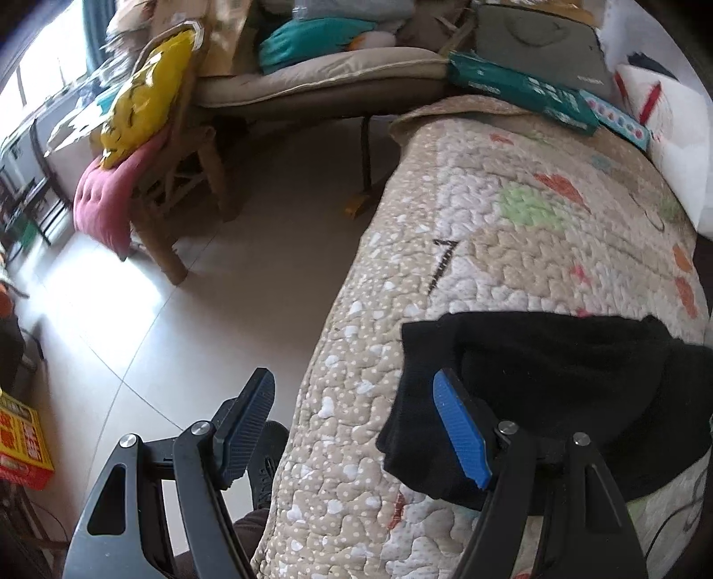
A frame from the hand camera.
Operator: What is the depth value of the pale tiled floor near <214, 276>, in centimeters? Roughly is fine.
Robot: 63
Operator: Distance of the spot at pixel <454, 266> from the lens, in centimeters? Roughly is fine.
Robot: 22
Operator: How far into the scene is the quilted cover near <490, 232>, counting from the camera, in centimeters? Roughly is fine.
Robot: 23
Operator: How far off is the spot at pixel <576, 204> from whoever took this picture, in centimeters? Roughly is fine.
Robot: 27
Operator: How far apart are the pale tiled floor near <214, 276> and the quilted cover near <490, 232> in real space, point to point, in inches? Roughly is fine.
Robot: 25
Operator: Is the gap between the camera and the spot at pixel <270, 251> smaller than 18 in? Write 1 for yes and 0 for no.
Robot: 0
